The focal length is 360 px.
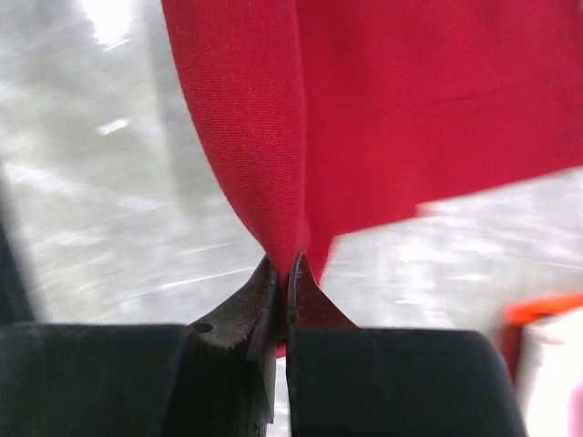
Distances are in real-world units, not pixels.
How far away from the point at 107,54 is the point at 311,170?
0.145 meters

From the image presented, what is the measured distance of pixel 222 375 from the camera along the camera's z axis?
1.93 inches

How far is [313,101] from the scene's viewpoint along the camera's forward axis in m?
0.241

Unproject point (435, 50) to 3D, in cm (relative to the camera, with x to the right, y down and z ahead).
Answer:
(9.5, -11.6, 24.7)

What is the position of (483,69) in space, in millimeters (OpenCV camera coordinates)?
(134, -107, 258)

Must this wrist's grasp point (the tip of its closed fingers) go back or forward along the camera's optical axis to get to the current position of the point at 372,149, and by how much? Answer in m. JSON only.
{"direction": "forward", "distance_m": 0.109}

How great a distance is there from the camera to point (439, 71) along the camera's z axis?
0.827ft

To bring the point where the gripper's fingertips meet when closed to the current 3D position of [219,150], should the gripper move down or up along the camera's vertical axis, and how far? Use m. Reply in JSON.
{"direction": "up", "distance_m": 0.041}

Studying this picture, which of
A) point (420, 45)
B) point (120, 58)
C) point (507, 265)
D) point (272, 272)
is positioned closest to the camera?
point (272, 272)

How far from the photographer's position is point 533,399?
0.964 ft

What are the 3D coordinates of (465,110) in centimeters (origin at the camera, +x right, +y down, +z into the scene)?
(12.4, -7.9, 26.4)

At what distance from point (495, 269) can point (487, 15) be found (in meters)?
0.207

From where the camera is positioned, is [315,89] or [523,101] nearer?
[315,89]

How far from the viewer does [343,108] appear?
0.809 feet

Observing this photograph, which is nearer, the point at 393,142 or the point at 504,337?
the point at 393,142

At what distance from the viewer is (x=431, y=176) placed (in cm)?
27.6

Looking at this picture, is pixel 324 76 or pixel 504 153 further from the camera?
pixel 504 153

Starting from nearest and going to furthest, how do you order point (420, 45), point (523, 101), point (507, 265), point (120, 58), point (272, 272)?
point (272, 272)
point (120, 58)
point (420, 45)
point (523, 101)
point (507, 265)

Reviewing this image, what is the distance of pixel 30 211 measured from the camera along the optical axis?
0.228m

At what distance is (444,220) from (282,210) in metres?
0.205

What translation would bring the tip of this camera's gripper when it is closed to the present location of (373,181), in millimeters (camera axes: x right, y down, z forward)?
(60, -44, 117)

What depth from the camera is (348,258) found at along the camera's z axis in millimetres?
286

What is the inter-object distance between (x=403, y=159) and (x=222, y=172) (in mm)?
176

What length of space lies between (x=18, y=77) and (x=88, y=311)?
0.518ft

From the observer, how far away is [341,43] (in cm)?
23.4

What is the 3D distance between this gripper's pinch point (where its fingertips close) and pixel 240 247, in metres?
0.122

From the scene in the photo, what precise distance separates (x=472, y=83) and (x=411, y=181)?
83mm
